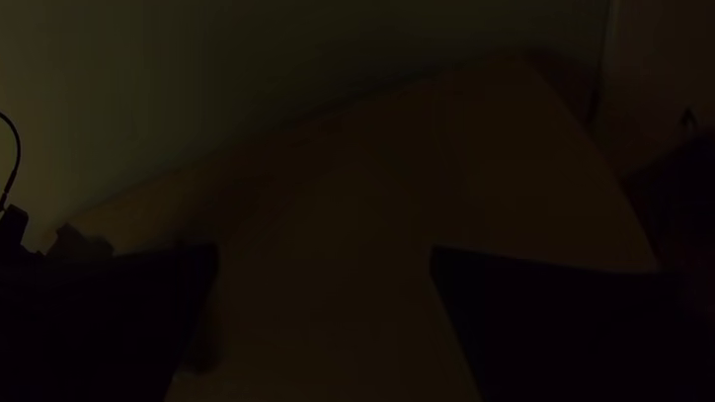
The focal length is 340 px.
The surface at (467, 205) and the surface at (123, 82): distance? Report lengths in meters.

0.520 m.

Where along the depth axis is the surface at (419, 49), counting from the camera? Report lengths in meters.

0.473 m.

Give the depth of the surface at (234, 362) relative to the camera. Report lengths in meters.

0.336 m.

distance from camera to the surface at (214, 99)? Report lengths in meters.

0.481 m.

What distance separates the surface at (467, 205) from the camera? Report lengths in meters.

0.355 m.

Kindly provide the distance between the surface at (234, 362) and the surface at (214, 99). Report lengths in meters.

0.384 m.

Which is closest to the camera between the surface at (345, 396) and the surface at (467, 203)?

The surface at (345, 396).

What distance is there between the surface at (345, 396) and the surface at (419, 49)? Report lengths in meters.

0.467 m.

